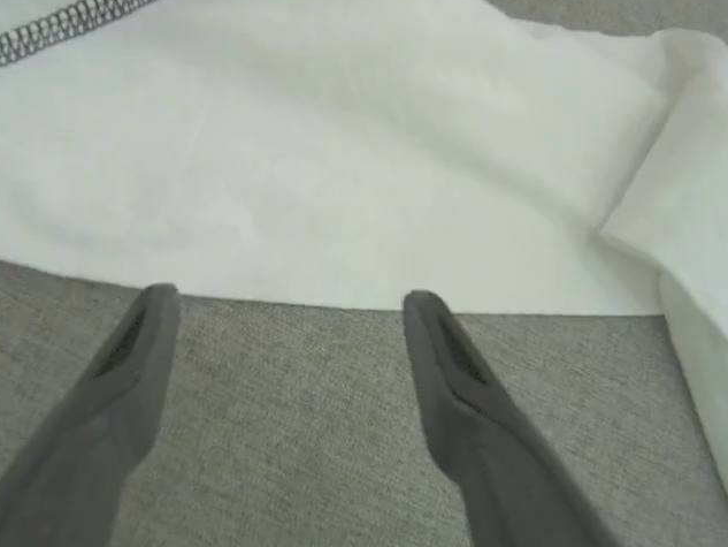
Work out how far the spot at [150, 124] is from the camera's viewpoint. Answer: About 13.4 centimetres
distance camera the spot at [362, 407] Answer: About 13.7 centimetres
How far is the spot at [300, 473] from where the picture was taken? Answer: About 12.9 centimetres
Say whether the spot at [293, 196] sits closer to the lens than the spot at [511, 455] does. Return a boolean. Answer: False
